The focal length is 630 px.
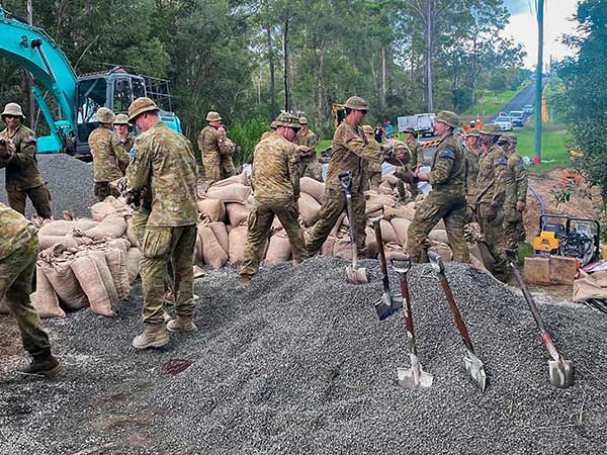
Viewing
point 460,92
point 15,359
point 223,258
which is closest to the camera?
point 15,359

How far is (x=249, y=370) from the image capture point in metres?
3.80

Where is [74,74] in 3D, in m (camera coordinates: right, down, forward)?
(-4.63, -3.10, 12.57)

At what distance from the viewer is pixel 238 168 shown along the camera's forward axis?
15.8 m

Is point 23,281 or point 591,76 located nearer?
point 23,281

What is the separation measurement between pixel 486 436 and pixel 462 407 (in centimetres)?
18

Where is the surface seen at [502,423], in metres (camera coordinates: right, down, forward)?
(0.91, 0.90, 2.94)

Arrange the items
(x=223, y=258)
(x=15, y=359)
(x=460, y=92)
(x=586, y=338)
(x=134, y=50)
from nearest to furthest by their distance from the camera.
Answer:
(x=586, y=338) → (x=15, y=359) → (x=223, y=258) → (x=134, y=50) → (x=460, y=92)

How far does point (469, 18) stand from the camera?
146 ft

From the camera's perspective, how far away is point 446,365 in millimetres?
3365

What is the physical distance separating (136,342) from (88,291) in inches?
35.7

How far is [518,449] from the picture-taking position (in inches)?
111

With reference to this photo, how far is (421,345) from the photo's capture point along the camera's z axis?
3.62m

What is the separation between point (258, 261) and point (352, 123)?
5.42ft

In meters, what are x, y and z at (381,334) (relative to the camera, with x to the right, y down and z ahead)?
(0.47, 0.64, 3.84)

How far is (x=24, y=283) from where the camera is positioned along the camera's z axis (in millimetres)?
3787

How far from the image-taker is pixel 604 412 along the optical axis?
3005 mm

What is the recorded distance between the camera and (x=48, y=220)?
270 inches

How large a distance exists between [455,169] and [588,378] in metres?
3.22

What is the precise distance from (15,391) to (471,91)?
49006 millimetres

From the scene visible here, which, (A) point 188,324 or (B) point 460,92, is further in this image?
(B) point 460,92

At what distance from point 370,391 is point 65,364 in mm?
2328

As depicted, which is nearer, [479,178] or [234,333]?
[234,333]
